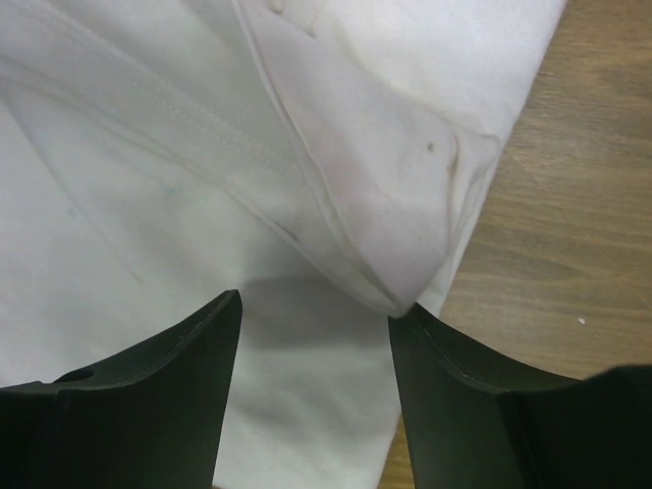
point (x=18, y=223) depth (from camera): 16.0 cm
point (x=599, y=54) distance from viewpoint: 13.8 cm
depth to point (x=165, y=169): 14.7 cm
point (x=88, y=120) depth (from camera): 14.2 cm
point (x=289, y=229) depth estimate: 14.5 cm
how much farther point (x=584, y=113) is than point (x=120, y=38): 2.3 cm
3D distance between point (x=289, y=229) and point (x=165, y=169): 5.1 cm
